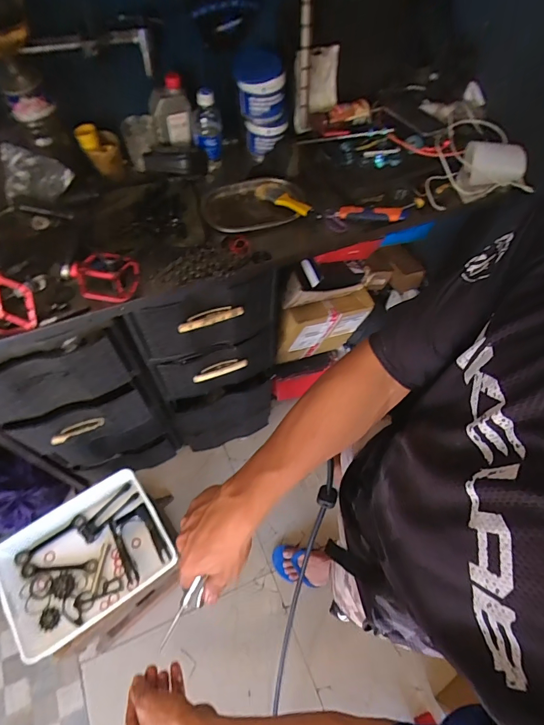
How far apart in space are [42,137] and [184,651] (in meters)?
1.374

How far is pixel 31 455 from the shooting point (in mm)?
1058

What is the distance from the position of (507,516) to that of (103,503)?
3.172 feet

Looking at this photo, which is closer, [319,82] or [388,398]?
[388,398]

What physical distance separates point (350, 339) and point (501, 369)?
1.126 m

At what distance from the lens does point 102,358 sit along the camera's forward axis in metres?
0.801

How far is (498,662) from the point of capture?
248 millimetres

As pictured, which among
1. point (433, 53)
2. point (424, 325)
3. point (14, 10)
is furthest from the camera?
point (433, 53)

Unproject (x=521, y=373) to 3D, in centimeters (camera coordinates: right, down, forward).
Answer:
(15.5, 0.7, 24.8)

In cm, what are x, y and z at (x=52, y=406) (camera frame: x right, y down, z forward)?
(-47.8, 9.7, 87.2)

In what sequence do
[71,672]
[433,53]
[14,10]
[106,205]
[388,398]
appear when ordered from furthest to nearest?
[71,672] → [433,53] → [106,205] → [14,10] → [388,398]

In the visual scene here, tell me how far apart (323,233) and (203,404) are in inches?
23.68

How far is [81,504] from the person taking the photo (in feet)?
3.108

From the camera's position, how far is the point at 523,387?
0.244 metres

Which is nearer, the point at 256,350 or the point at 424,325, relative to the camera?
the point at 424,325

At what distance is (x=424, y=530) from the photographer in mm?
350

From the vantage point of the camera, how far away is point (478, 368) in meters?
0.294

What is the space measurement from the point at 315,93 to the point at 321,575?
1.319m

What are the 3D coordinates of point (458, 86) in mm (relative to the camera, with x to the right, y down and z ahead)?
(425, -630, 910)

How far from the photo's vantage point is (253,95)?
0.850 meters

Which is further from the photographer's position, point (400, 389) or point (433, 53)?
point (433, 53)

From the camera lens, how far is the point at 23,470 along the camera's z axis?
49.24 inches

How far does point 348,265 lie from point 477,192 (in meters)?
0.347
